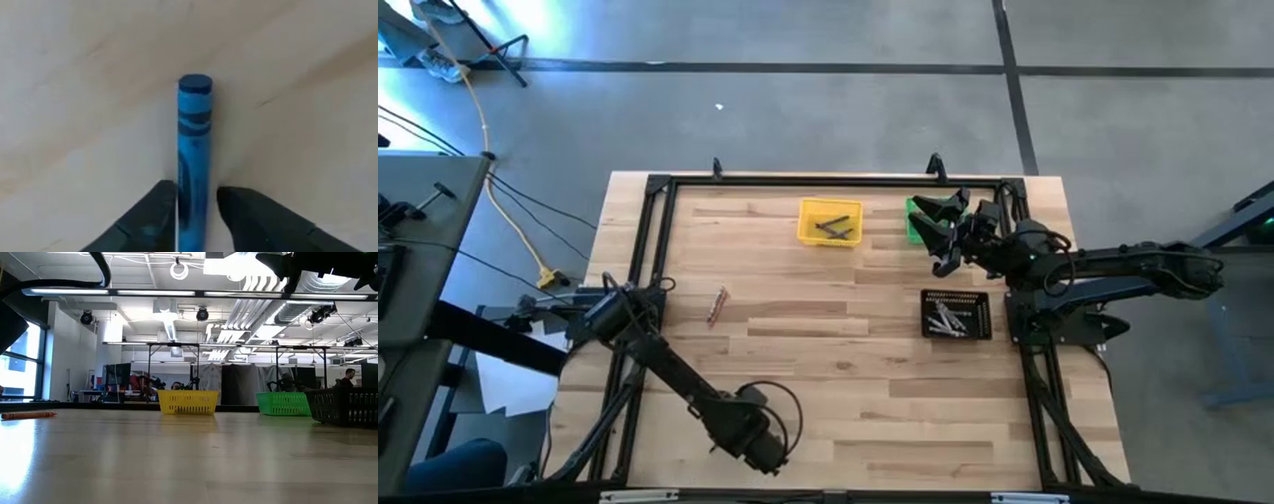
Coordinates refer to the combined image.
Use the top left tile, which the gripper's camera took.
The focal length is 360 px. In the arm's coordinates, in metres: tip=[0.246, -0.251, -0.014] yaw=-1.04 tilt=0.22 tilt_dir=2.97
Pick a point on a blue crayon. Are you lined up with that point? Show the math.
Blue crayon: pixel (194, 156)
Spot straight below the gripper: (208, 199)
Gap right in the picture ≈ -0.005 m
Gap up in the picture ≈ 0.021 m
Picture right, in the arm's axes = (cos(yaw), sin(yaw)) = (cos(-1.04), sin(-1.04)) = (0.506, -0.862)
Picture up, in the arm's axes = (-sin(yaw), cos(yaw)) = (0.862, 0.506)
Move = gap right * picture right + gap up * picture up = -0.005 * (0.506, -0.862) + 0.021 * (0.862, 0.506) = (0.016, 0.015) m
Goal = tip + move = (0.246, -0.251) + (0.016, 0.015) = (0.262, -0.236) m
Distance to move = sqrt(0.016^2 + 0.015^2) = 0.022 m
Lined up (within 0.02 m)? 0.022 >= 0.02, so no
